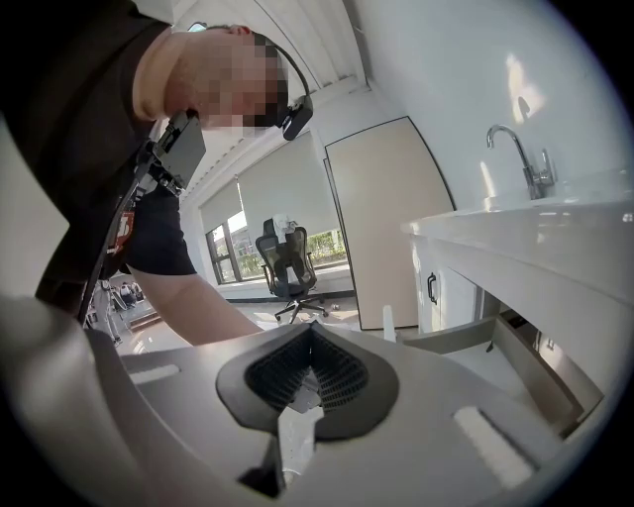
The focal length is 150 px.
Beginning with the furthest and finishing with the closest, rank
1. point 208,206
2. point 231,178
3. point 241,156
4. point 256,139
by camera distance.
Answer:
point 208,206, point 231,178, point 241,156, point 256,139

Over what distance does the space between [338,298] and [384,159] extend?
1795 mm

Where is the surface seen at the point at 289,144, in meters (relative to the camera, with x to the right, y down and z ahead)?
(-0.375, -1.803, 2.252)

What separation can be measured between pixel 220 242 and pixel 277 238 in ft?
9.307

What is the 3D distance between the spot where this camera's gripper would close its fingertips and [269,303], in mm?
2857

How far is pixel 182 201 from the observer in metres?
3.440

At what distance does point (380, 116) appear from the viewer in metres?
1.443

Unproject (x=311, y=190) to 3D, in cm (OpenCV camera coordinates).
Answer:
(-0.1, -91.0, 224.7)

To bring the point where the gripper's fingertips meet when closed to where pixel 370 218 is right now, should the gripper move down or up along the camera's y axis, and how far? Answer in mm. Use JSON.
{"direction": "up", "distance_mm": 312}

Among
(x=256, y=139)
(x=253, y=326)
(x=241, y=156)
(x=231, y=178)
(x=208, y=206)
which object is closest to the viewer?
(x=253, y=326)

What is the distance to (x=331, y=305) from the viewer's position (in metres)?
1.896

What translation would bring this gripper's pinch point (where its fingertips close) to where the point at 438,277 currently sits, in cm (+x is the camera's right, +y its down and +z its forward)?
(46.5, 5.2, 33.3)

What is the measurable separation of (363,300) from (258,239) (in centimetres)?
115.5

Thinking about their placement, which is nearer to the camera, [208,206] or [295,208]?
[295,208]

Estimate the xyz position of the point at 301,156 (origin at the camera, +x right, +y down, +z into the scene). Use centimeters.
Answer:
(-16.2, -149.9, 221.2)

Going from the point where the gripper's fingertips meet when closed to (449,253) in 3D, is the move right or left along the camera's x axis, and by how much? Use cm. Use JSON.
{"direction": "right", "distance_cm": 39.2}

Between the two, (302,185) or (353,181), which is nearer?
(353,181)

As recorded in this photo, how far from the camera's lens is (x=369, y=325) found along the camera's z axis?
1.145 metres

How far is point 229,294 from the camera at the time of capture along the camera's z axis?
3.286m

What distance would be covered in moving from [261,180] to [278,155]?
567 millimetres

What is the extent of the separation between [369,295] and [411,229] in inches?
31.20

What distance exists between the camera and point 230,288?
3.212 meters

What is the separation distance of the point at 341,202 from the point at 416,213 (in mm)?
657

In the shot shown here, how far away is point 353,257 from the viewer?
1268mm

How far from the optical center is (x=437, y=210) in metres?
0.945

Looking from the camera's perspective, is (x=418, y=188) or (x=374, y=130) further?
(x=374, y=130)

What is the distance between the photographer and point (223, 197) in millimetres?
3103
